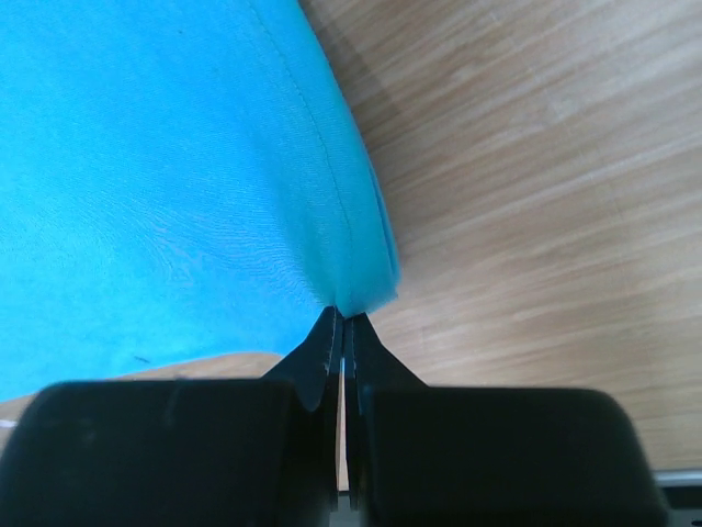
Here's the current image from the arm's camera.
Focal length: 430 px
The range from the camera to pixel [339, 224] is 14.5cm.
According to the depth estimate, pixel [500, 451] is 3.2cm from the camera.
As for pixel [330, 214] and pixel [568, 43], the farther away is pixel [330, 214].
